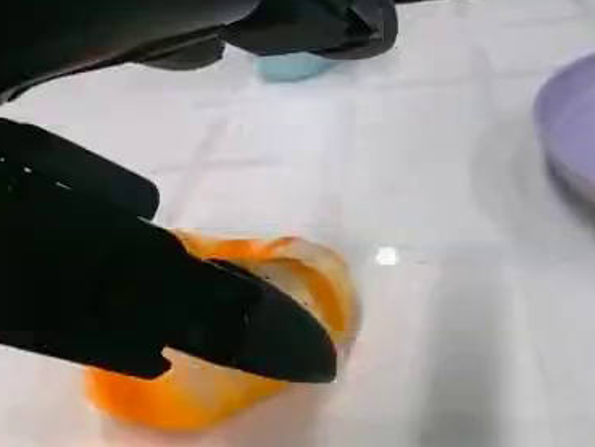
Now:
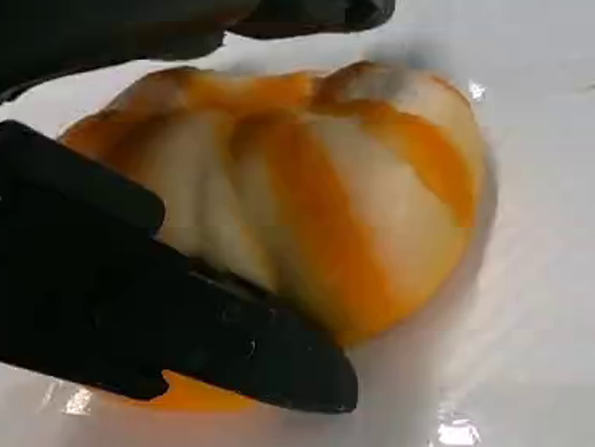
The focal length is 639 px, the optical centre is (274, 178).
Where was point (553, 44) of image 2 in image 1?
[398, 236]
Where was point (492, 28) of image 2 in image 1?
[365, 223]
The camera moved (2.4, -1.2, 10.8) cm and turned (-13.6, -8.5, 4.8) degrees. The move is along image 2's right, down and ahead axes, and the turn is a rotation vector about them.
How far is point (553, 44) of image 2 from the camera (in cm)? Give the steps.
Match in image 1: (398, 236)
Lens distortion: small
Without the rotation = (398, 236) rotated by (13.6, 8.5, -4.8) degrees = (500, 67)
Shift in x = 500 - 553 = -53 px
Pixels from centre = 500 - 274 = 226 px
Depth = (focal length * move right - pixels from centre * move ahead) / shift = (639 * 2.4 - 226 * 10.8) / (-53) = (1533.6 - 2440.8) / (-53) = -907.2 / (-53) = 17.1 cm
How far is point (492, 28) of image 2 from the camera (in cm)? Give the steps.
Match in image 1: (365, 223)
Lens distortion: small
Without the rotation = (365, 223) rotated by (13.6, 8.5, -4.8) degrees = (464, 57)
Shift in y = 57 - 28 = 29 px
Pixels from centre = 57 - 178 = -121 px
Depth = (focal length * move down - pixels from centre * move ahead) / shift = (639 * (-1.2) - (-121) * 10.8) / 29 = (-766.8 - (-1306.8)) / 29 = 540 / 29 = 18.6 cm
